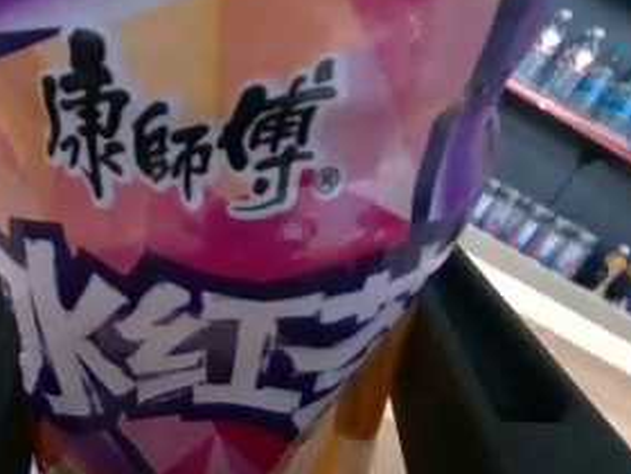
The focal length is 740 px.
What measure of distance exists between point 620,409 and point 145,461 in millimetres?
602

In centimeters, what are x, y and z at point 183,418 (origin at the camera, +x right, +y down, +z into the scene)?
(-1.4, 1.9, 7.7)

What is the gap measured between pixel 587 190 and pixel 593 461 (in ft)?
7.160

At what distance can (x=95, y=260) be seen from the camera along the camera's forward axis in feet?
0.215

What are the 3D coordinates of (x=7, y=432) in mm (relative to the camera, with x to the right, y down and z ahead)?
(-34, 22, 77)

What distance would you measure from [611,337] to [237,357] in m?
0.486

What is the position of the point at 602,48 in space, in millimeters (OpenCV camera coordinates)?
(708, -480, 2051)

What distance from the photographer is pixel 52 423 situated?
0.263 feet

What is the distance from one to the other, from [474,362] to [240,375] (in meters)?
0.032

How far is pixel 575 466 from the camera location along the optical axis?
0.257ft

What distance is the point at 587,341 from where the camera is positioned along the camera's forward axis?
1.680ft

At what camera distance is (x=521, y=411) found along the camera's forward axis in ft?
0.290

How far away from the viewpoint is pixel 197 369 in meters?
0.073

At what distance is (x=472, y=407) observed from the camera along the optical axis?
84mm

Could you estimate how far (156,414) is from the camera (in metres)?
0.076

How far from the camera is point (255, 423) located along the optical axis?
3.14 inches
